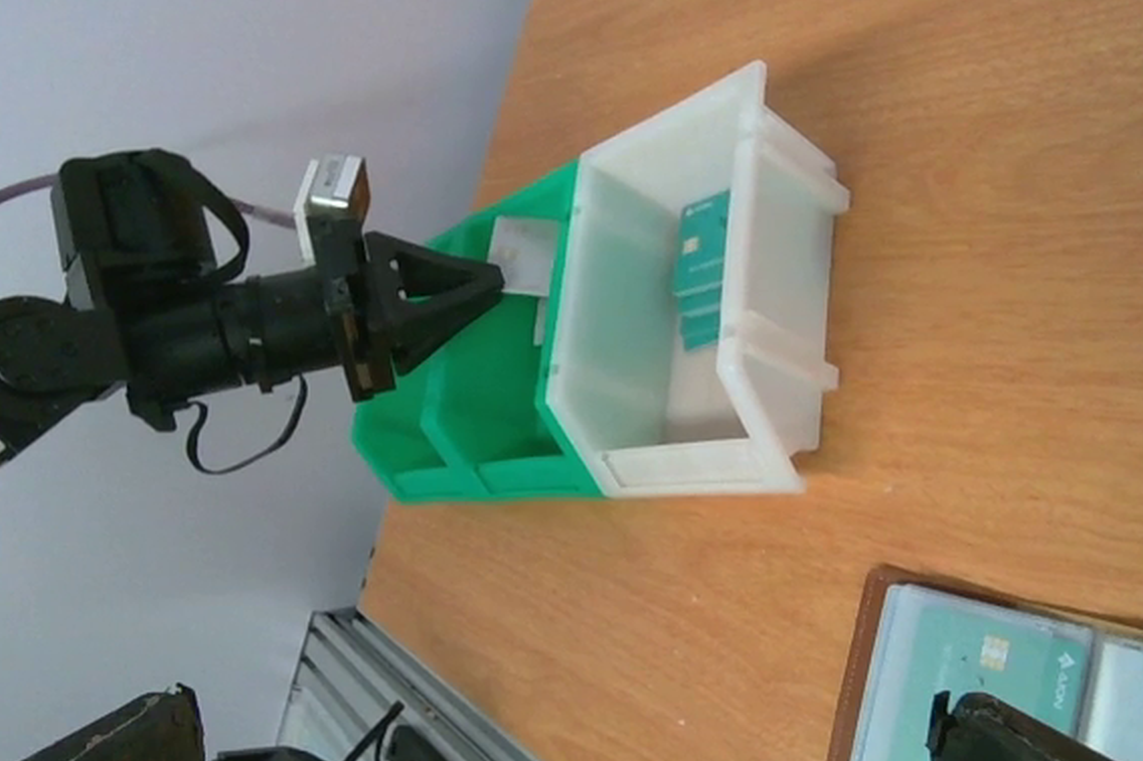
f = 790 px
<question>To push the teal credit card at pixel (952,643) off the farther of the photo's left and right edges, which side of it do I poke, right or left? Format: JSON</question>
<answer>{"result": "right"}</answer>
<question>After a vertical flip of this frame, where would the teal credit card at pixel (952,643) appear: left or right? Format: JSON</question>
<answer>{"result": "right"}</answer>
